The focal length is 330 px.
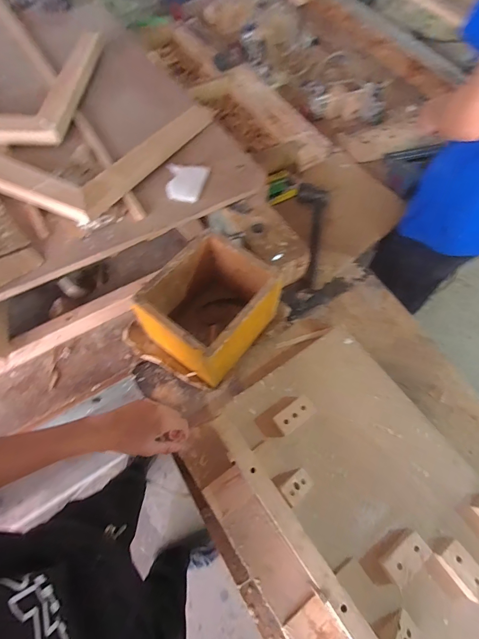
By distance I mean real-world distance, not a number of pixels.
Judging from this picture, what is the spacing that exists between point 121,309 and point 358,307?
1.795 feet

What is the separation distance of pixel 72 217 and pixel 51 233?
58 millimetres

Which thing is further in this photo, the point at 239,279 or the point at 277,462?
the point at 239,279

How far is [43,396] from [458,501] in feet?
2.65

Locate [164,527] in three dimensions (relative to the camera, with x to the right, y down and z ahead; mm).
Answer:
(-283, 799, 1275)

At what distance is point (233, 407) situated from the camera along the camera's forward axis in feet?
2.04

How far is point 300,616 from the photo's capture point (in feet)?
1.61

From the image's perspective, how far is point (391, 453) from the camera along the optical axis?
59.5 cm

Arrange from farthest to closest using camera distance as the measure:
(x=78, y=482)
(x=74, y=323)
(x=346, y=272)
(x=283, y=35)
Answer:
(x=283, y=35), (x=78, y=482), (x=346, y=272), (x=74, y=323)

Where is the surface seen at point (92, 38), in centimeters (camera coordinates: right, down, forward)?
(-45.3, -87.3, 106.2)

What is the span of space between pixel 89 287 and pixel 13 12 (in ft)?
3.86

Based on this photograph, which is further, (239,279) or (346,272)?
(346,272)

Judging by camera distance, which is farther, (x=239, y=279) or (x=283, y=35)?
(x=283, y=35)

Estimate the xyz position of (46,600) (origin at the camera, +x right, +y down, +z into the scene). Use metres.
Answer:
(-0.137, 0.201, 0.242)

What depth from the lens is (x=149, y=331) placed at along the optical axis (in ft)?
2.27

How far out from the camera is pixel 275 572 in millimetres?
510

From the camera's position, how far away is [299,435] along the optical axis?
0.60 meters

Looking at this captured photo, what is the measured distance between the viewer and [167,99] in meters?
0.98

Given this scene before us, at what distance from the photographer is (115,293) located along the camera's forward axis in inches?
29.51

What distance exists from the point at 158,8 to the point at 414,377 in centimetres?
181.8

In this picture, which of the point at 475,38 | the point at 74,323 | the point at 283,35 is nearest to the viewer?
the point at 475,38

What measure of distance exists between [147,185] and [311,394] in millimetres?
579

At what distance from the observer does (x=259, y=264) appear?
2.013ft
